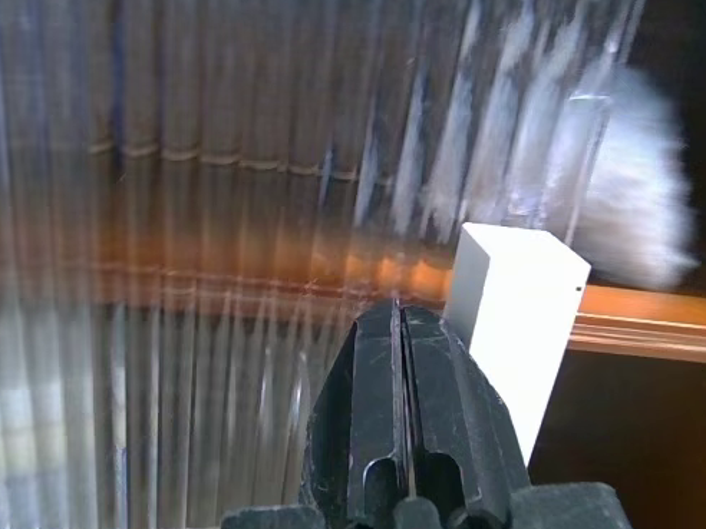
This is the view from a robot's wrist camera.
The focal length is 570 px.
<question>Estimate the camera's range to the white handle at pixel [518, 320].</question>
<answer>approximately 10.9 centimetres</answer>
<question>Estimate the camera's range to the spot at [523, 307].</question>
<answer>approximately 10.9 centimetres</answer>
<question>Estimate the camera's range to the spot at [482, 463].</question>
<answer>approximately 7.2 centimetres</answer>
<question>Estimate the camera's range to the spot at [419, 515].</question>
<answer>approximately 6.6 centimetres</answer>
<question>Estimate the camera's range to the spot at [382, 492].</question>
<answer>approximately 7.1 centimetres</answer>
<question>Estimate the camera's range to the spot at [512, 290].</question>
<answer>approximately 10.9 centimetres</answer>
